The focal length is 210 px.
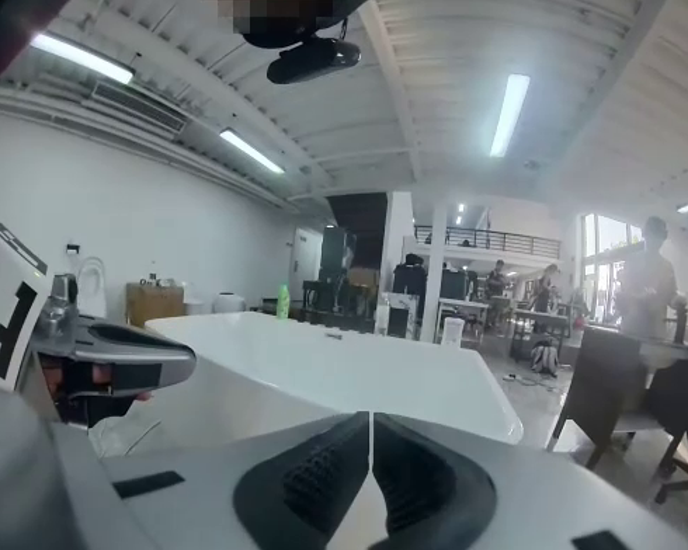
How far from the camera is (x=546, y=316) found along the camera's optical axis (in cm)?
214.3

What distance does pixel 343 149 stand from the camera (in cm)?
299.9

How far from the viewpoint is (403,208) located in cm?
446.5

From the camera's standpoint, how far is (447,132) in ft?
7.245

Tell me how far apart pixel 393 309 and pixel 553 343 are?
2359mm

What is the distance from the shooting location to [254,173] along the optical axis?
12.508 feet

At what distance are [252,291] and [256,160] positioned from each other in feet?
8.318

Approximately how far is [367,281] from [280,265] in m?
2.568

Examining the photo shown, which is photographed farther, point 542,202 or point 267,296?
point 267,296

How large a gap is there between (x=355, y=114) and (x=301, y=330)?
249.9cm

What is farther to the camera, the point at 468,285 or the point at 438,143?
the point at 468,285

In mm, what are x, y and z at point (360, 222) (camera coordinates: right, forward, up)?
(329, 4526, 1130)

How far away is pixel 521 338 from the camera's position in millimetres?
2404

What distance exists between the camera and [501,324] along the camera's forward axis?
3.372m

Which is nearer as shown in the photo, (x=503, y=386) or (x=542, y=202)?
(x=503, y=386)

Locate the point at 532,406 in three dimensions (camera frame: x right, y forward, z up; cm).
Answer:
(153.8, 110.8, -103.8)

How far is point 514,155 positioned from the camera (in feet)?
6.985

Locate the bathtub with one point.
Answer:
(337,368)
